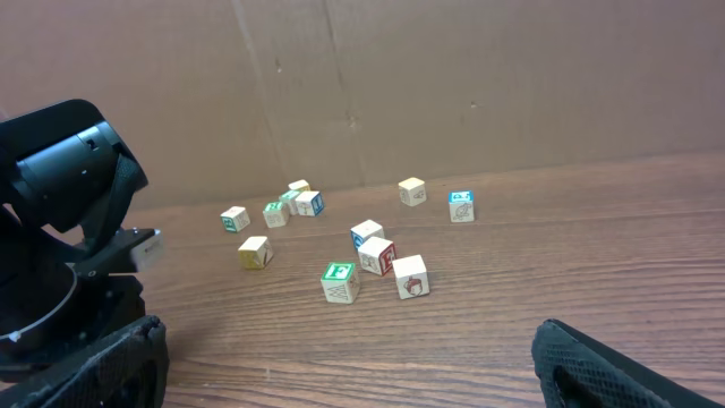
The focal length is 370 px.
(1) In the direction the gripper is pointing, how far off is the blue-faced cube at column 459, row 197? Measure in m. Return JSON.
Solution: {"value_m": 0.367}
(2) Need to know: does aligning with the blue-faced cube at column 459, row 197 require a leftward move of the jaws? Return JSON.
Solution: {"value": false}
